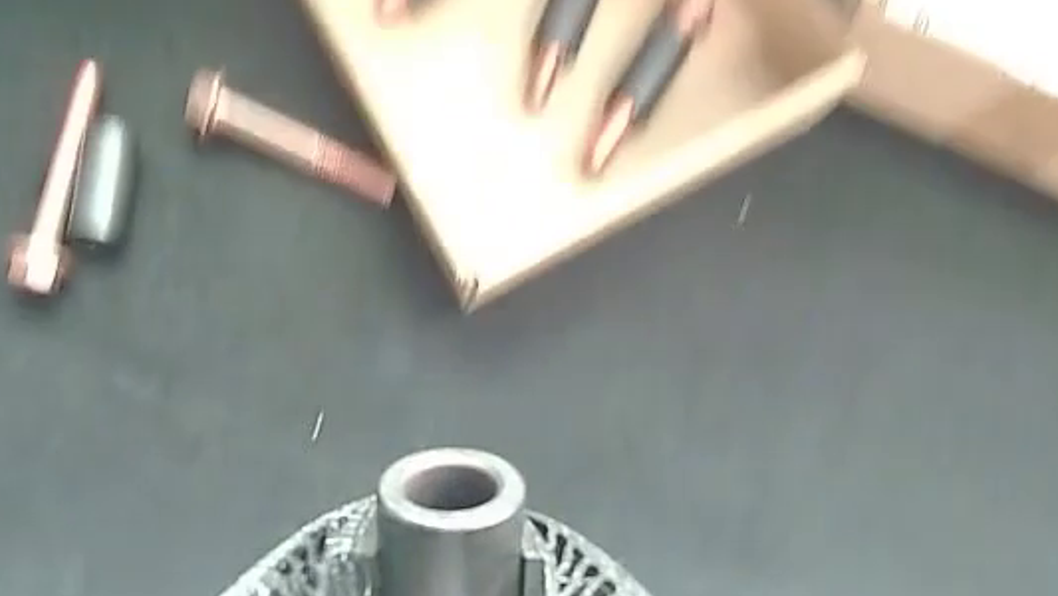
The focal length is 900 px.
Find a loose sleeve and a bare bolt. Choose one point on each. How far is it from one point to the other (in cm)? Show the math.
Loose sleeve: pixel (102, 179), depth ≈ 29.8 cm
Bare bolt: pixel (288, 138), depth ≈ 31.5 cm
Difference across the image ≈ 6.1 cm
Depth difference = 31.5 − 29.8 = 1.7 cm
Total distance = √(difference across the image² + depth difference²) = √(6.1² + 1.7²) = 6.3 cm
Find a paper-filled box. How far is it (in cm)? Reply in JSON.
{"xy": [1013, 30], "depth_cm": 32.0}
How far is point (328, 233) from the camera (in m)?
0.320
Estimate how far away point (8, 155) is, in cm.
30.9
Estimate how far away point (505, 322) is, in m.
0.324
